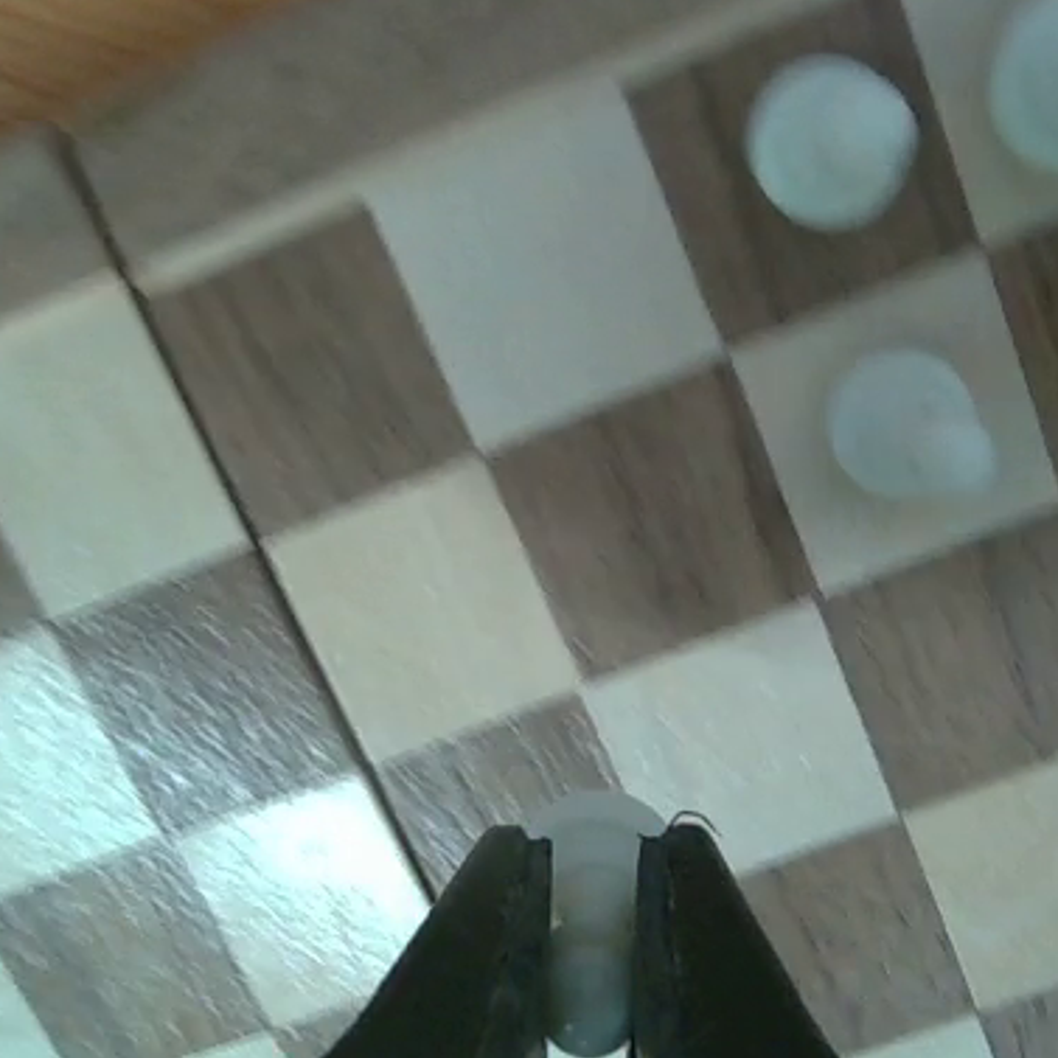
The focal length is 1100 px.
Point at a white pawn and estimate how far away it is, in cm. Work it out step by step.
Position in the image: (832, 130)
Edge pixels: (791, 219), (866, 69)
Span in pixels = sqrt((866 - 791)^2 + (219 - 69)^2) = 168 px
Actual span: about 1.7 cm
Depth = focal length * actual span / span in pixels = 1100 * 1.7 / 168 = 11.1 cm
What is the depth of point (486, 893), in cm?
7.5
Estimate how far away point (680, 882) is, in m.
0.078
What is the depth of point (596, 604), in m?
0.130
